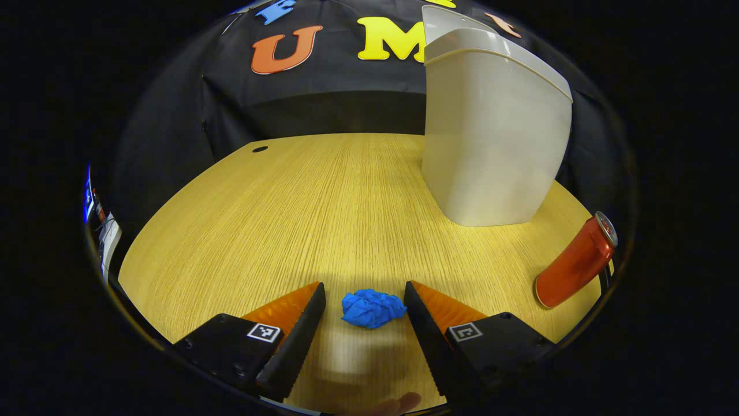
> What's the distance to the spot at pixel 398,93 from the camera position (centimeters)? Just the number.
47.0
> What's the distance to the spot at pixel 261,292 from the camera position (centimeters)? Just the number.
13.7
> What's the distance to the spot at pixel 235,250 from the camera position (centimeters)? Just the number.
17.2
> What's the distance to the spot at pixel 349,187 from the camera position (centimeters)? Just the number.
27.5
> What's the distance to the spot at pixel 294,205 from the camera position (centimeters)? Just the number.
23.9
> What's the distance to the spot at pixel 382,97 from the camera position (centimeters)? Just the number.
48.3
